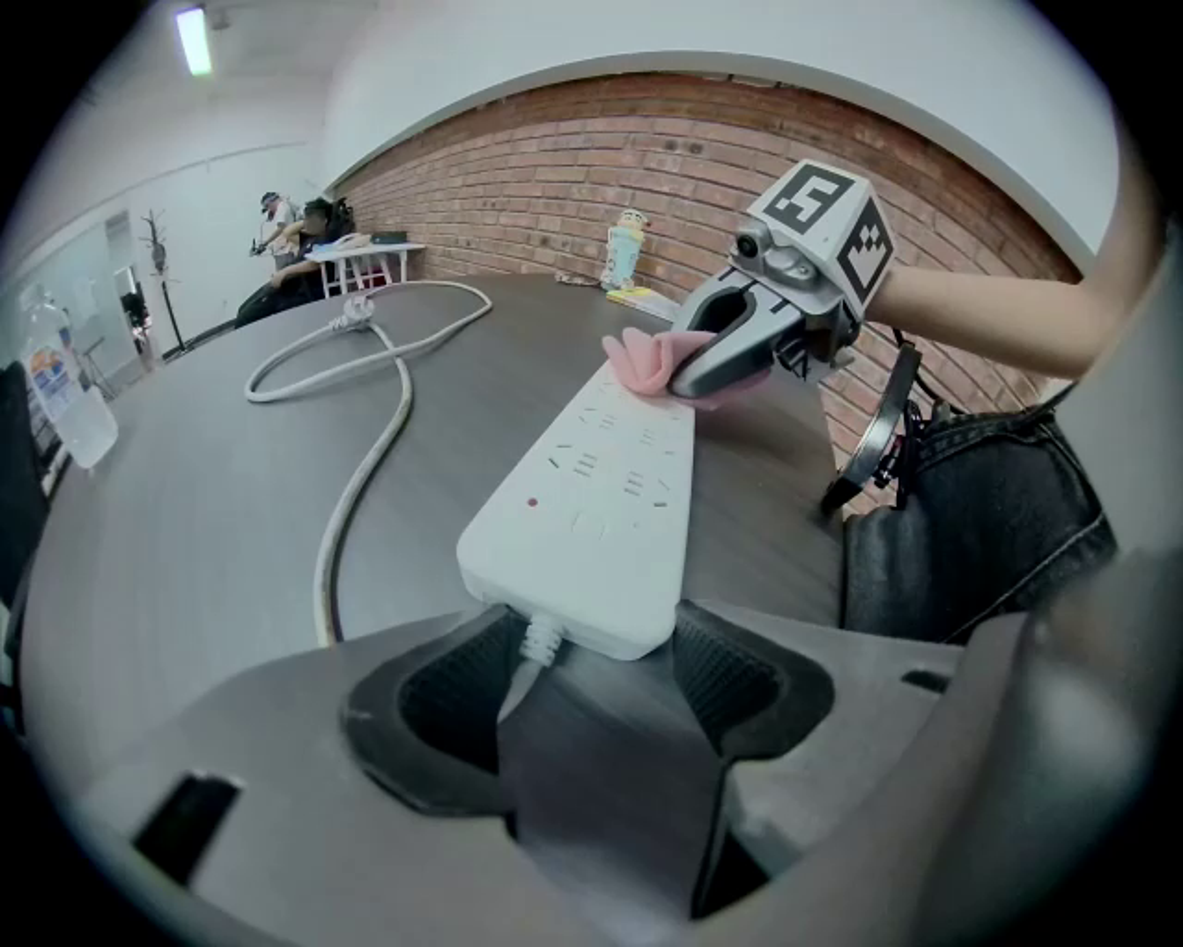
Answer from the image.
**Question:** For my lab report, what is the width of the power strip? Report lengths in cm. No need to be exact. Spell it out.
**Answer:** Eight centimetres

**Question:** Length of the straight line joining the power strip located at 581,537 and the pink cloth located at 647,363? Report lengths in cm. No need to be exact. Spell it out.
**Answer:** Fourteen centimetres

**Question:** i need the depth for the power strip
Report lengths in cm. No need to be exact. Spell it out.
**Answer:** Eleven centimetres

